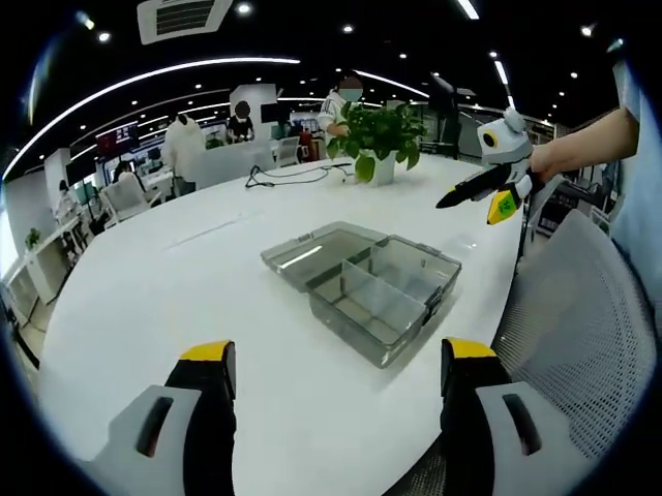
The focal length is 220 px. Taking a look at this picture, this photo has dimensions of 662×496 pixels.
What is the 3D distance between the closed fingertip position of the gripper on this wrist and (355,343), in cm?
8.8

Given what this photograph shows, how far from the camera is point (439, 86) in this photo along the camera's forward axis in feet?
5.020

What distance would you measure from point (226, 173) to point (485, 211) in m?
1.207

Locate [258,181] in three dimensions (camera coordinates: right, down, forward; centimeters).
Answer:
(-34.7, -28.8, 89.2)

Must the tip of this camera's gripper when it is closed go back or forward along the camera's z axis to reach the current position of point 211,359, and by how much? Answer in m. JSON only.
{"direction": "back", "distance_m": 0.039}

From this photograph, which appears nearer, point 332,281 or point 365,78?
point 332,281

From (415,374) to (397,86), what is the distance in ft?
19.693

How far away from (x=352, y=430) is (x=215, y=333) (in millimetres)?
185

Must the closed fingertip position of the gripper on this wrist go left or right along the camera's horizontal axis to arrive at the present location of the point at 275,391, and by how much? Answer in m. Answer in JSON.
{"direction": "left", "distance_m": 0.059}

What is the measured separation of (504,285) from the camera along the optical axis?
0.863ft

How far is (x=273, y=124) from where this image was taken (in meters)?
3.385

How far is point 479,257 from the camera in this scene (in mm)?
332

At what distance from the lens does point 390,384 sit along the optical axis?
166mm

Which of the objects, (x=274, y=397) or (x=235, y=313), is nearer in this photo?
(x=274, y=397)

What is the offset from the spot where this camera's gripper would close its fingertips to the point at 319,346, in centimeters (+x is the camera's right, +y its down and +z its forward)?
(-2.2, 4.5, 9.3)

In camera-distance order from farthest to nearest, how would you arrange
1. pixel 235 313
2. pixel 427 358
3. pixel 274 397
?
pixel 235 313 > pixel 427 358 > pixel 274 397

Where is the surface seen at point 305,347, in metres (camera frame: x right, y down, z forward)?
(-0.032, 0.105, 0.208)

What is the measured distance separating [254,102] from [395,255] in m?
5.622

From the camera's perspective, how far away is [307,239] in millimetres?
355

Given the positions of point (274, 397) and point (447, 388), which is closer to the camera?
point (447, 388)

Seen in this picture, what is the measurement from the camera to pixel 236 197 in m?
0.706

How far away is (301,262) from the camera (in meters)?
0.298

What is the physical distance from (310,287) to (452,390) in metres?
0.179

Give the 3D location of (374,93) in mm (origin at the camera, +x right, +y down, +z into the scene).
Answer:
(978, -3913, 4529)

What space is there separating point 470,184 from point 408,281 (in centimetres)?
18.2

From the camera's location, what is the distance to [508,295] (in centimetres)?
24.6

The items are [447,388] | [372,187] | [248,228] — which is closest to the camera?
[447,388]
